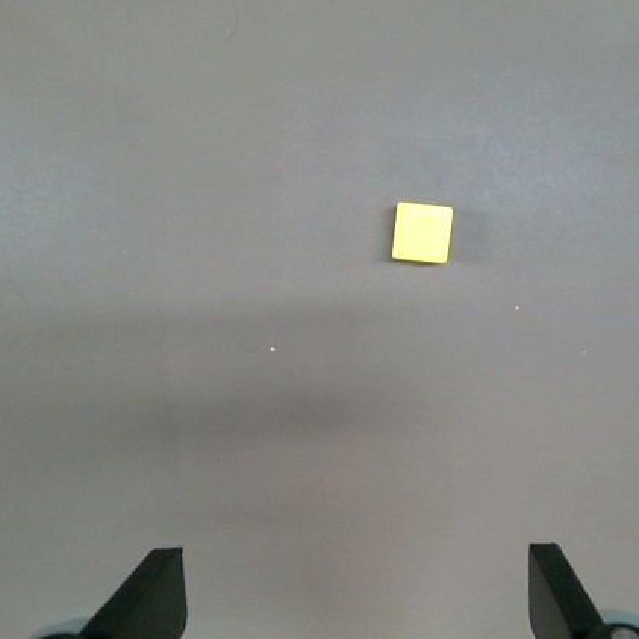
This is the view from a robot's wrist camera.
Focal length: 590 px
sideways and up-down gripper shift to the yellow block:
4 centimeters right; 12 centimeters up.
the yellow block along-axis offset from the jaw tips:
38 centimeters.
